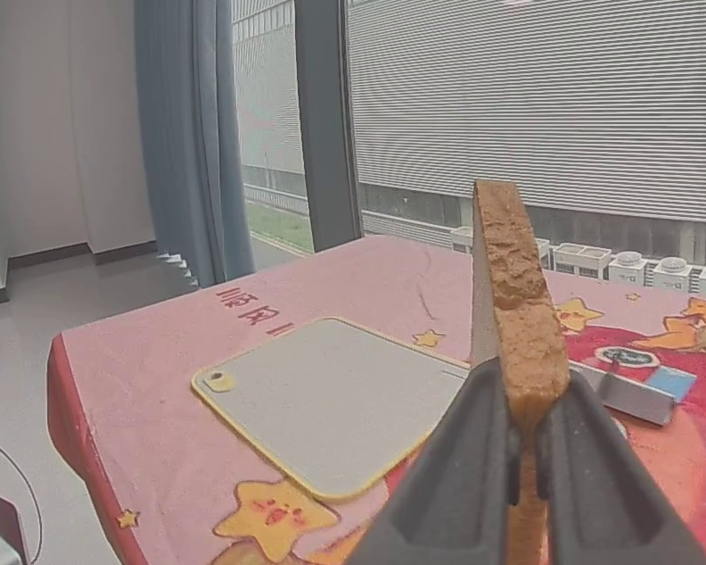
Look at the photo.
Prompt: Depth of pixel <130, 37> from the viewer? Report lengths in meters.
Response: 3.10 m.

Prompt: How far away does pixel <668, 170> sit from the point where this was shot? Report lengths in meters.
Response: 0.80 m.

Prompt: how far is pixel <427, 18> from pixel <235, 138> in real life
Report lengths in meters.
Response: 1.16 m.

